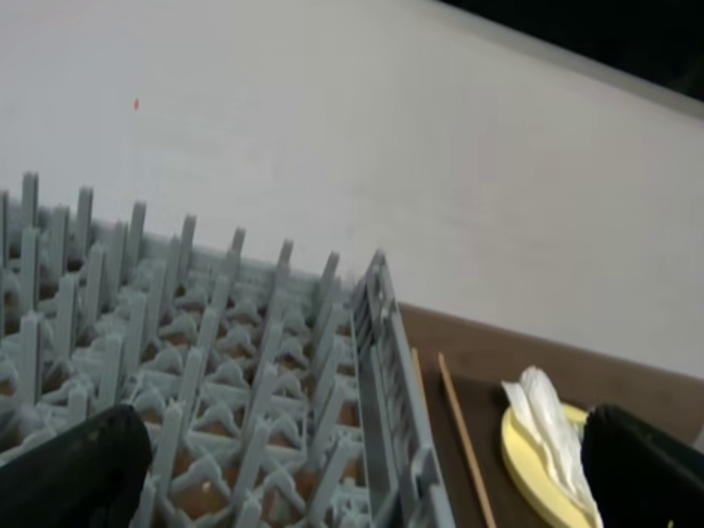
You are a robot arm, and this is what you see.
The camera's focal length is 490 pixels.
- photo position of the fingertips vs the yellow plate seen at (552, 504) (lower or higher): higher
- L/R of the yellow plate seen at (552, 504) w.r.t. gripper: right
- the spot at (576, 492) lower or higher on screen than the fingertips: lower
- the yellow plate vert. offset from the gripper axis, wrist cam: 31.5cm down
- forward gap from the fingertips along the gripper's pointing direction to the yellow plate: 22.1cm
